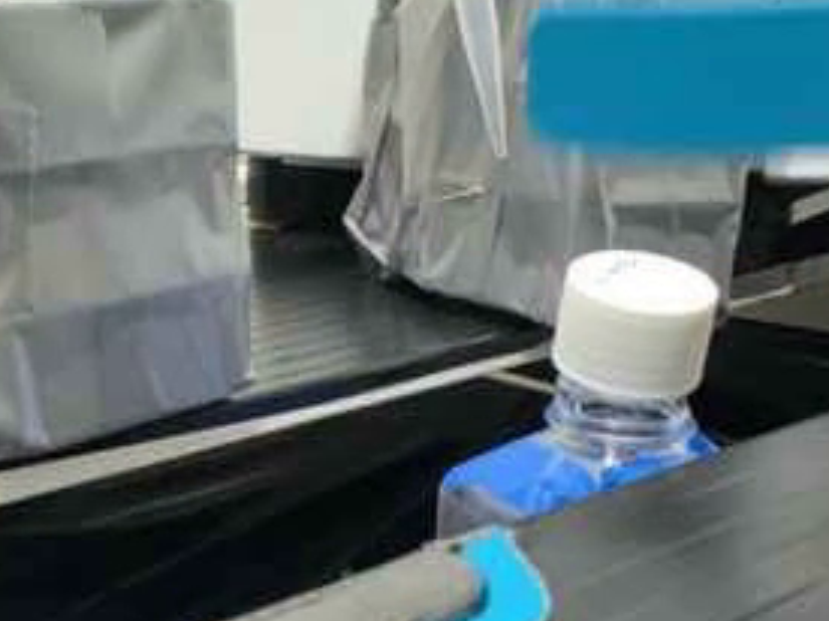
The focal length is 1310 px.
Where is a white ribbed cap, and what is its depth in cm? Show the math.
Position in the image: (637, 312)
Opposite edges: (558, 309), (705, 342)
Apparent span = sqrt((705 - 558)^2 + (342 - 309)^2) = 151 px
Physical span: about 3.8 cm
Distance from the camera = focal length * physical span / apparent span = 1310 * 3.8 / 151 = 33.0 cm
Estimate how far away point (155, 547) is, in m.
0.42
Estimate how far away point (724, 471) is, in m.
0.31
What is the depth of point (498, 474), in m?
0.36
